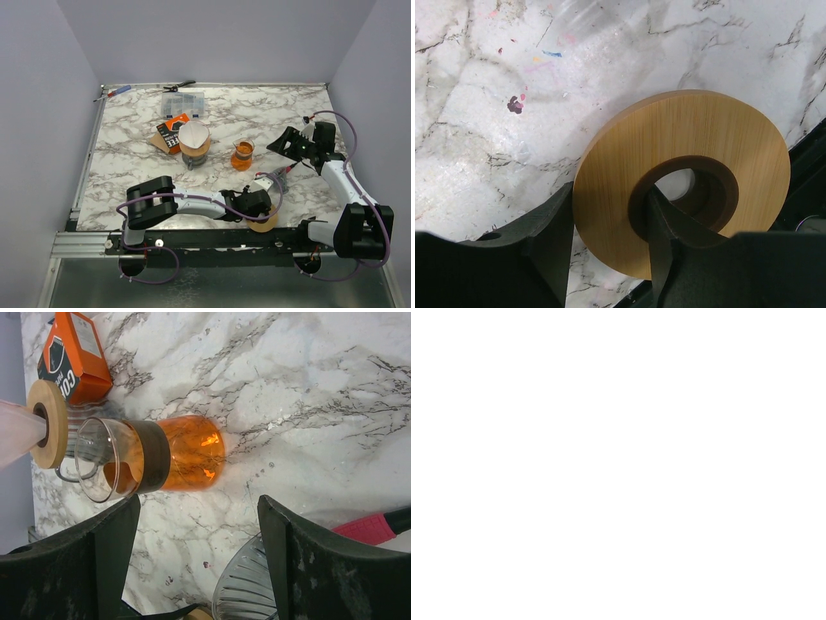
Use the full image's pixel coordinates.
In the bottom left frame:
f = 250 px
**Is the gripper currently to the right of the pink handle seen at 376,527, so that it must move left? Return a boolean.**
False

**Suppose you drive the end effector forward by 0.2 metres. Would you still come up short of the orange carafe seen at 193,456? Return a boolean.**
False

